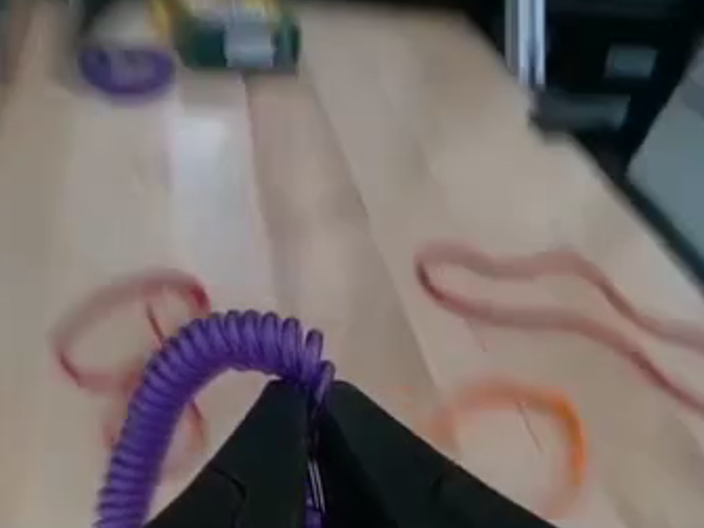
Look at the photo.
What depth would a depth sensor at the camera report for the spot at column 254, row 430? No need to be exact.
8cm
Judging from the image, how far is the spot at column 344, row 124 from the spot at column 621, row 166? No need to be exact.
16cm
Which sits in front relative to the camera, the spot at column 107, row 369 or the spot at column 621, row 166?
the spot at column 107, row 369
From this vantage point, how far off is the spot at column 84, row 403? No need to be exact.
21cm
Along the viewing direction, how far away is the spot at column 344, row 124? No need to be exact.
39cm
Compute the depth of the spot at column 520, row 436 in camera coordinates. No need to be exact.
24cm
